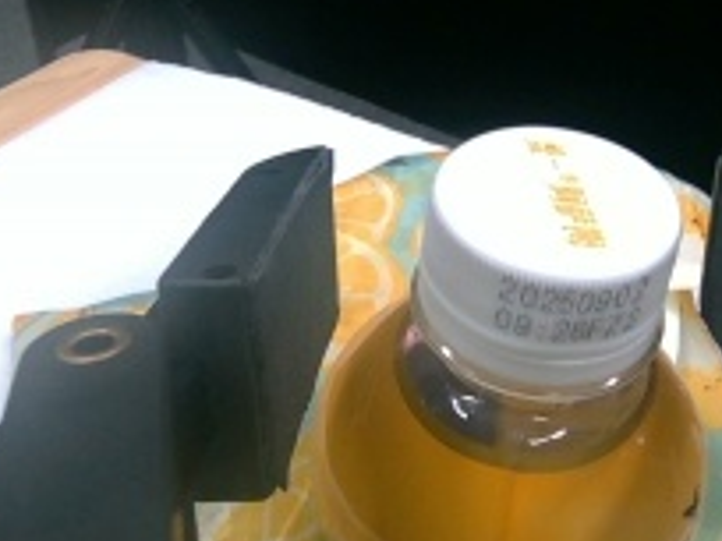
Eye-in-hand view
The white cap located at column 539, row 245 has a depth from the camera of 3.3 inches.
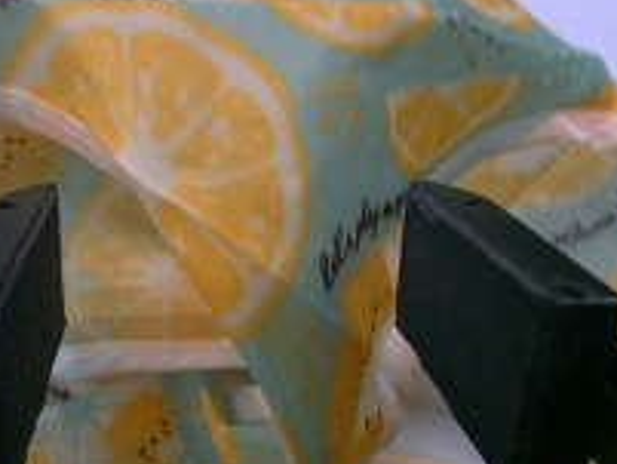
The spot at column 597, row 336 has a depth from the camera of 3.0 inches.
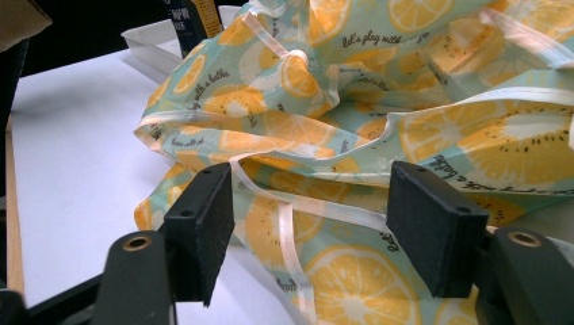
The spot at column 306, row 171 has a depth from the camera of 5.8 inches.
